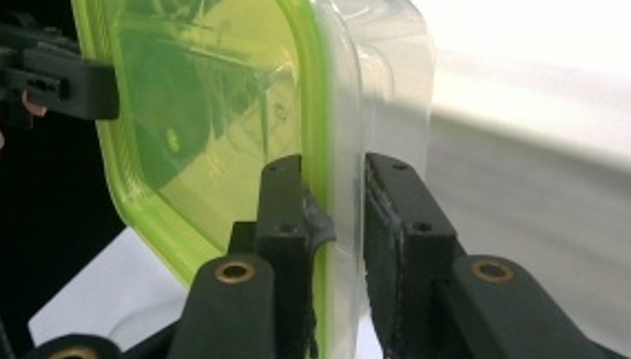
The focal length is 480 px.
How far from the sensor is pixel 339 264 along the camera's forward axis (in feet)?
0.324

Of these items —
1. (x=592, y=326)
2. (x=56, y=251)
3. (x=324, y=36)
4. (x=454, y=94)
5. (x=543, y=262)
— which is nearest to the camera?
(x=324, y=36)

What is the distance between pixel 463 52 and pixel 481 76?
45 mm

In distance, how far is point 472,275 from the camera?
0.228 ft

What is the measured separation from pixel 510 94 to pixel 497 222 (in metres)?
0.136

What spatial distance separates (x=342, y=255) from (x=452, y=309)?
0.032m

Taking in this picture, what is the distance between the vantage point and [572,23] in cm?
45.4

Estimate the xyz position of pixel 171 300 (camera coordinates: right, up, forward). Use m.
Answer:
(-0.142, -0.119, 0.472)

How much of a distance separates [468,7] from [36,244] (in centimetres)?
103.7

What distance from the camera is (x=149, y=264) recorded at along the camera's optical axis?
0.520 m

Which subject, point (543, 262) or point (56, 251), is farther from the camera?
point (56, 251)

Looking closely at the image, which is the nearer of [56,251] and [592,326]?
[592,326]

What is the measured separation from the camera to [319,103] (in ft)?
0.301

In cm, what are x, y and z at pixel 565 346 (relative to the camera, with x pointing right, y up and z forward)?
(2.8, -1.9, 5.6)

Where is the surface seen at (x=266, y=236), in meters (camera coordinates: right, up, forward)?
(-0.008, -0.009, 0.074)

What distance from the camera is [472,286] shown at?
0.067 m

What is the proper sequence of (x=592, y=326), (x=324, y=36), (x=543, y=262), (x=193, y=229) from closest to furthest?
(x=324, y=36)
(x=193, y=229)
(x=592, y=326)
(x=543, y=262)

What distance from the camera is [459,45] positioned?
1.650 ft

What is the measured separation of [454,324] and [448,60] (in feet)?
1.522

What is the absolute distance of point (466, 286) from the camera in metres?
0.067

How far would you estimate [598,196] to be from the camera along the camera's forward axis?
13.23 inches

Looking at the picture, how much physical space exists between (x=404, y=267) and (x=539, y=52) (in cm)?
44.1

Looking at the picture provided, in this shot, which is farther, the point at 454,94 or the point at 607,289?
the point at 454,94
